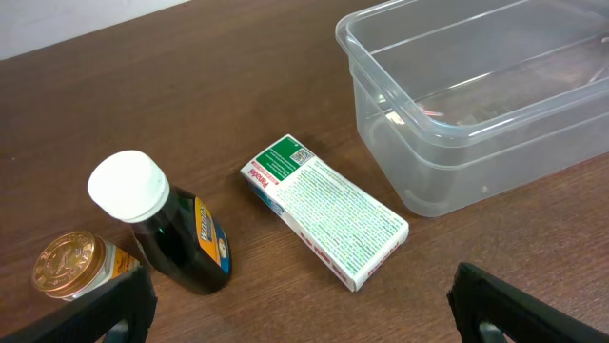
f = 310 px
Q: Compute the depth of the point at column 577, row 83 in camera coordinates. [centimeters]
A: Approximately 28.0 centimeters
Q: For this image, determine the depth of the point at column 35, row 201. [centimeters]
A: Approximately 29.1 centimeters
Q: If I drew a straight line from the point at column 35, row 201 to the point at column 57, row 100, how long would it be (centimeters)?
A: Approximately 17.0 centimeters
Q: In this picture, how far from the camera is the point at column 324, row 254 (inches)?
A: Approximately 7.7 inches
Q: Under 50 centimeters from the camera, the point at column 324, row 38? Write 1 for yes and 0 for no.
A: 1
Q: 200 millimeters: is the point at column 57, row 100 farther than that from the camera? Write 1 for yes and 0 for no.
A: 1
